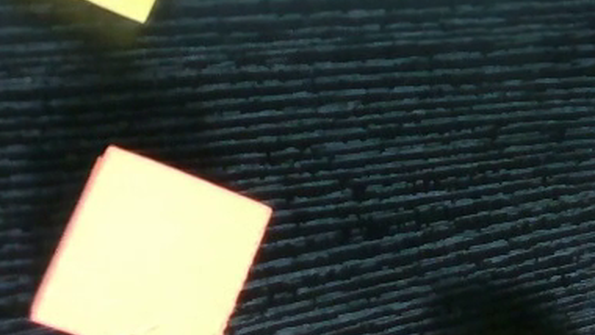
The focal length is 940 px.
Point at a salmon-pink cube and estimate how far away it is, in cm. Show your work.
Location: (144, 279)
Edges: (65, 229), (237, 297)
Size in the image = √((237 − 65)² + (297 − 229)²) = 185 px
True size ≈ 3.7 cm
Depth = focal length × true size / size in the image = 940 × 3.7 / 185 = 18.8 cm
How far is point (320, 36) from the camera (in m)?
0.25
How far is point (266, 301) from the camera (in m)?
0.23
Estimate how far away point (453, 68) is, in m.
0.27
